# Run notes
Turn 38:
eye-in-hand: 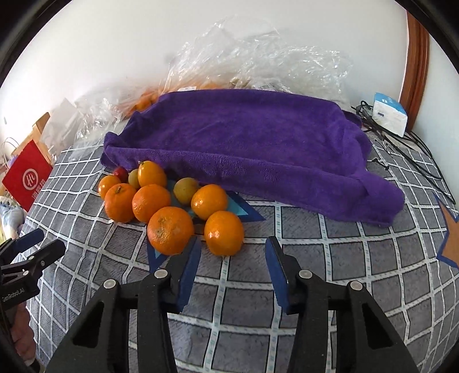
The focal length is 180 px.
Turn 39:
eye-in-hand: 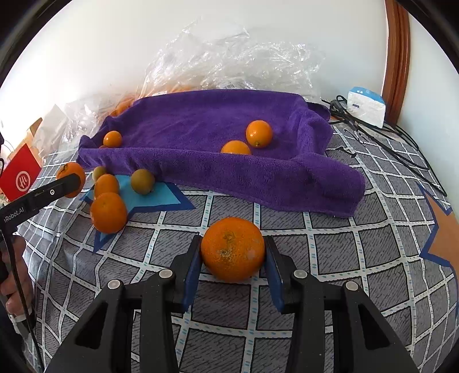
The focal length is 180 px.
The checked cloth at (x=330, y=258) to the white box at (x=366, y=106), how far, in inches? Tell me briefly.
Looks like 13 inches.
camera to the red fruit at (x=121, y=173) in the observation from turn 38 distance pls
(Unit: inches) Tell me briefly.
The depth is 8 inches.
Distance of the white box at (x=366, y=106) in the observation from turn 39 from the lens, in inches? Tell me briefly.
10 inches, roughly.
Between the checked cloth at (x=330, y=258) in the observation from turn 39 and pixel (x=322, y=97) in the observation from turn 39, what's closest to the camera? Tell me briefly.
Should be the checked cloth at (x=330, y=258) in the observation from turn 39.
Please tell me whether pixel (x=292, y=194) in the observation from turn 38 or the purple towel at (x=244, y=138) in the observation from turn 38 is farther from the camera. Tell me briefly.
The purple towel at (x=244, y=138) in the observation from turn 38 is deeper.
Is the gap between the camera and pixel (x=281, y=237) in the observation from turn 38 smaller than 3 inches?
No.
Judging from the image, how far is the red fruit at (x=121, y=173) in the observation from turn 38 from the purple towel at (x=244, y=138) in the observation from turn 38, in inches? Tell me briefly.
Just about 7 inches.
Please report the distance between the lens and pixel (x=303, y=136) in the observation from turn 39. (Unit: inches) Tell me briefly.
I'd estimate 7 inches.
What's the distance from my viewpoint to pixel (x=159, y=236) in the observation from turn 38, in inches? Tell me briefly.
About 5 inches from the camera.
